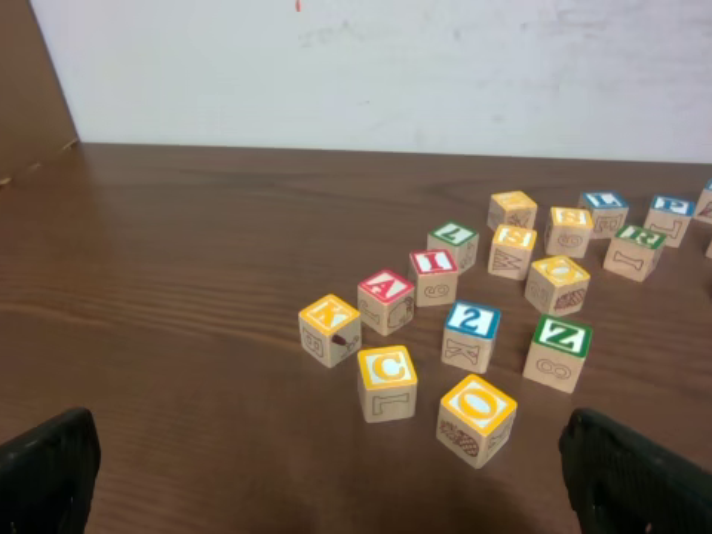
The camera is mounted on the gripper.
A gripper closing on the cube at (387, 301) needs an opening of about 39 mm.
